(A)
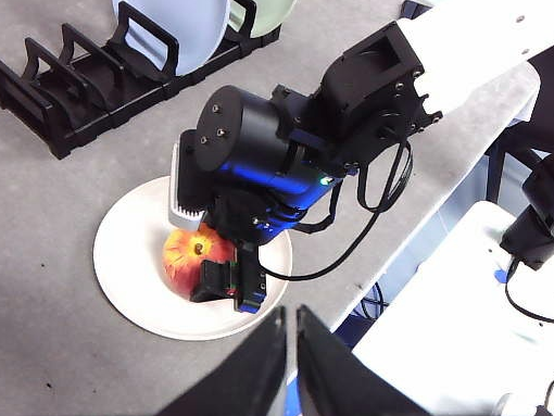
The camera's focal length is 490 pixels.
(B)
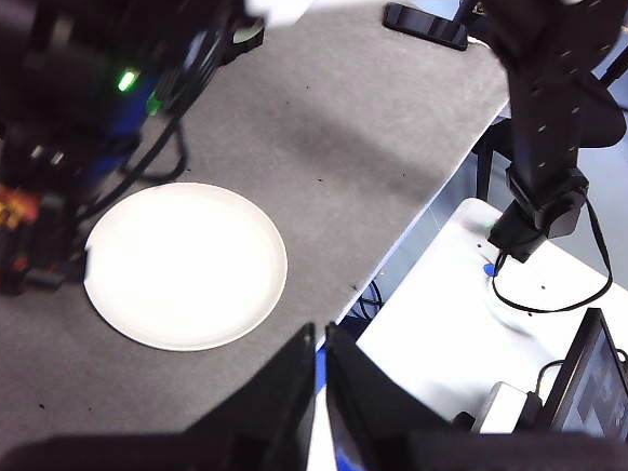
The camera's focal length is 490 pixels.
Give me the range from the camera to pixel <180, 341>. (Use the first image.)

18.6 in

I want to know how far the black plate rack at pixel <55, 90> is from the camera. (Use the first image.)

24.0 in

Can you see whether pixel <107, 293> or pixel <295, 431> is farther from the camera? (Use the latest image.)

pixel <107, 293>

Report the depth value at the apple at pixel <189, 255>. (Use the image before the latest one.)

17.5 in

